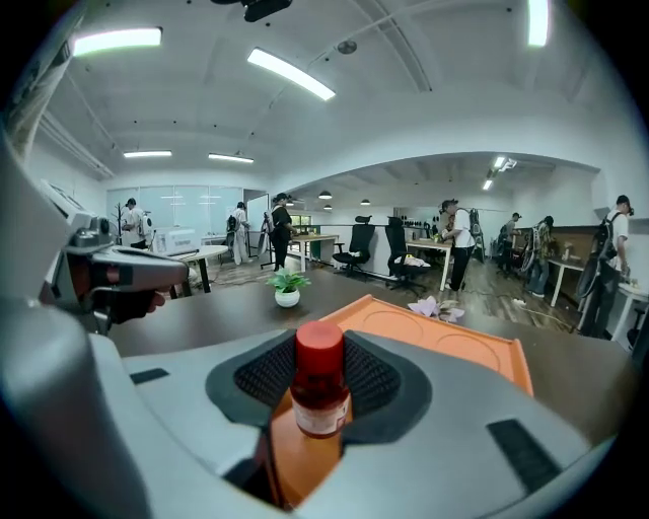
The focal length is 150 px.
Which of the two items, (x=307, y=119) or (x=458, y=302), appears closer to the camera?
(x=458, y=302)

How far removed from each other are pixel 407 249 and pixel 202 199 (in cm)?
566.1

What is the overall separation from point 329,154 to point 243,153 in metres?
3.04

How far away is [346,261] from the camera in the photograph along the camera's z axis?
2480 mm

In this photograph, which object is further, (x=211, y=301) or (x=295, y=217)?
(x=295, y=217)

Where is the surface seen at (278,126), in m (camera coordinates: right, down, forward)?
(-1.123, -3.340, 3.157)

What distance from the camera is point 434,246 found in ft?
6.93

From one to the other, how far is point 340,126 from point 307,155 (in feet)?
3.92

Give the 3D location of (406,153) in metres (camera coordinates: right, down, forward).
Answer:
(1.381, -1.687, 2.055)

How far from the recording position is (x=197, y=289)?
202.7 centimetres

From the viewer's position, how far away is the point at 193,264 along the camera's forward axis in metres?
3.26

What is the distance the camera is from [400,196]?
16.044 ft

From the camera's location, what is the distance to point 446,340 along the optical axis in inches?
5.95

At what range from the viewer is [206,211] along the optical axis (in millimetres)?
4026

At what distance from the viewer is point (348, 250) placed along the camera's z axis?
3.18 meters

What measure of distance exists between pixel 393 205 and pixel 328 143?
10.280 ft

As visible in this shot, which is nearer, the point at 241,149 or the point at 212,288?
the point at 212,288

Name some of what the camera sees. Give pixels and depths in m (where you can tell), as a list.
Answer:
- orange box [438,342]: 0.153 m
- bottle [321,384]
